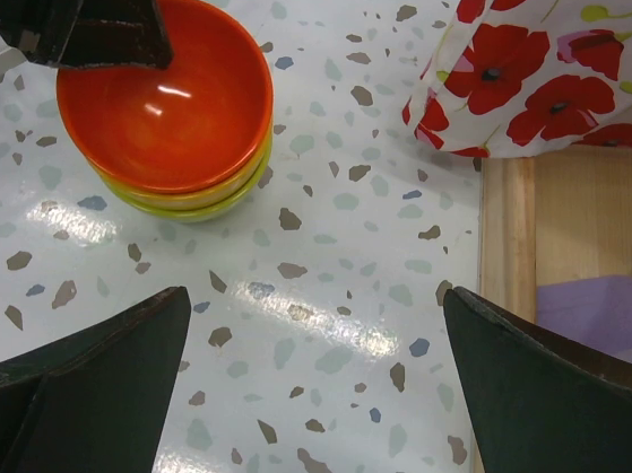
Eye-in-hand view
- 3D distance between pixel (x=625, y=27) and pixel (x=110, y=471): 0.289 m
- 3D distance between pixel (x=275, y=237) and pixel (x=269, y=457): 0.149 m
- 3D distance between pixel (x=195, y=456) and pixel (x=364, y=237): 0.189 m
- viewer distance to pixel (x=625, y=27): 0.226 m
